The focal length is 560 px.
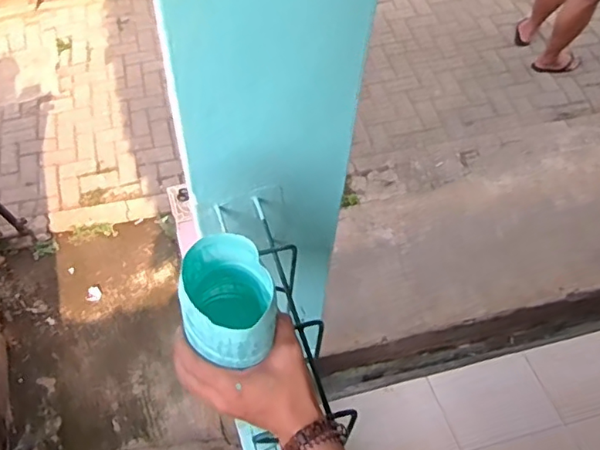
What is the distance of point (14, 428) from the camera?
7.576 ft

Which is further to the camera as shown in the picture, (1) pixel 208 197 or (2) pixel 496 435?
(2) pixel 496 435

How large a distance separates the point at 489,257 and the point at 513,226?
0.23 metres

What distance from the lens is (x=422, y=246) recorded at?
2.67 metres

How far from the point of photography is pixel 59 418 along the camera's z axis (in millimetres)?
2361

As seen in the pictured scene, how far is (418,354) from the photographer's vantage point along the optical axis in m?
2.48

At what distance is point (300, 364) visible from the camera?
1.621 ft

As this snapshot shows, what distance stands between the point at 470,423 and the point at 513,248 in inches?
34.95

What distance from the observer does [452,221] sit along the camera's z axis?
2.75m

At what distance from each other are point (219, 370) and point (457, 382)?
1.98 meters

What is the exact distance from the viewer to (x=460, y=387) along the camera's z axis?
7.400 ft

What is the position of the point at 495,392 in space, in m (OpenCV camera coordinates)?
(0.769, 0.667, 2.272)

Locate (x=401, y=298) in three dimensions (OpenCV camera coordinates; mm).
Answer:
(445, 329, 2535)

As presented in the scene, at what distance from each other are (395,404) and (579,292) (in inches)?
39.85

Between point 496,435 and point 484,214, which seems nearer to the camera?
point 496,435

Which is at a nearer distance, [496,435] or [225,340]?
[225,340]

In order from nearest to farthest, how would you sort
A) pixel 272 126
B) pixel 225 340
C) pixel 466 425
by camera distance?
1. pixel 225 340
2. pixel 272 126
3. pixel 466 425

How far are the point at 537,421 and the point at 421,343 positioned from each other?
523 mm

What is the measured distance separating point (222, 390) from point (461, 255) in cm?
231.1

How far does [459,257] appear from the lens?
2.63 meters

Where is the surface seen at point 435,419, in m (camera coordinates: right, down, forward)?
(0.522, 0.754, 2.186)

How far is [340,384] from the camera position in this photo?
2.34 metres

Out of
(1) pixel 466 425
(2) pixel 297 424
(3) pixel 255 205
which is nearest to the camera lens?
(2) pixel 297 424
